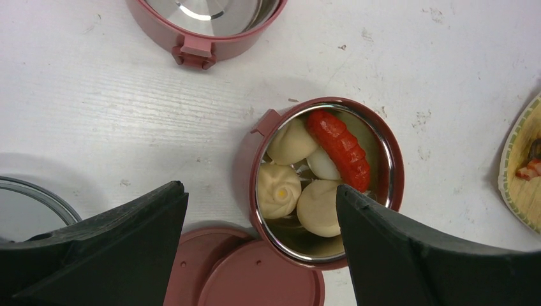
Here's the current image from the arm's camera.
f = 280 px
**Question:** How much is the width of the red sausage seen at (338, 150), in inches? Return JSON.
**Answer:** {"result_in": 1.1}

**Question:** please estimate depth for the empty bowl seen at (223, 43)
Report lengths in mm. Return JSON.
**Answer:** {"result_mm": 229}

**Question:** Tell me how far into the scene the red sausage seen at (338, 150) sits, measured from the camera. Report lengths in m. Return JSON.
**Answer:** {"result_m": 0.239}

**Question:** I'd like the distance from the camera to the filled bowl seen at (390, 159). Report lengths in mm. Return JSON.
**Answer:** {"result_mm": 251}

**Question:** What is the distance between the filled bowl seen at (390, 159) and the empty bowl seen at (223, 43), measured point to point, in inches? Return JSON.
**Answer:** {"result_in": 7.1}

